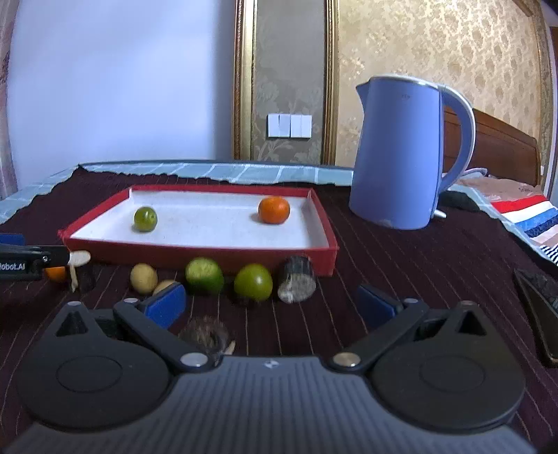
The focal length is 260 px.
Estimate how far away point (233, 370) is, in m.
0.053
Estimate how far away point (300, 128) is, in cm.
97.1
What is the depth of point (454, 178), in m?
0.339
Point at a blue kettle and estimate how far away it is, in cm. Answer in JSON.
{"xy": [406, 154], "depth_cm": 33.1}
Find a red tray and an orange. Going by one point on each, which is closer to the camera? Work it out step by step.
Red tray: pixel (199, 251), depth ~ 23.8 cm
Orange: pixel (274, 210), depth ~ 34.9 cm
Comparison: 23.8 < 34.9
Answer: red tray
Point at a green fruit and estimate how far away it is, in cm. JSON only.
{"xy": [145, 218], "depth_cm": 31.9}
